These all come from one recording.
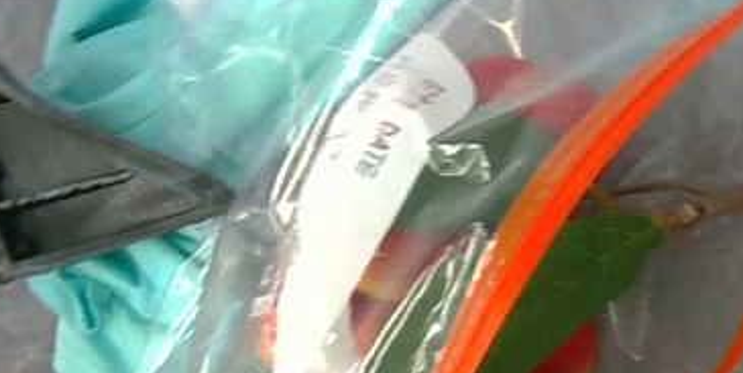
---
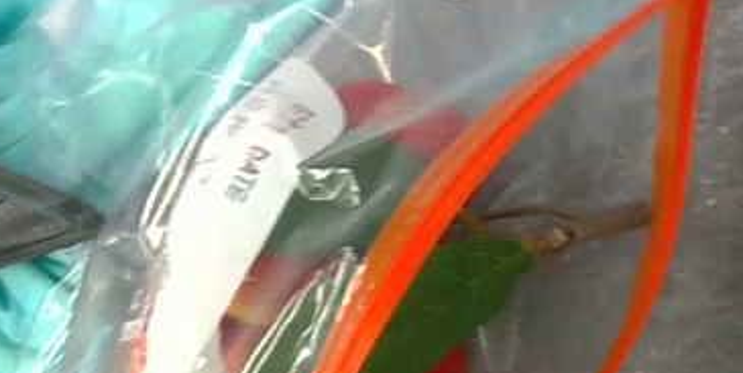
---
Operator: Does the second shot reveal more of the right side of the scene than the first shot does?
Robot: yes
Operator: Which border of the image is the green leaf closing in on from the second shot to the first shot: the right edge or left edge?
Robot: right edge
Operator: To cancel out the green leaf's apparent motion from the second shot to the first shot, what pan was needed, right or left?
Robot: right
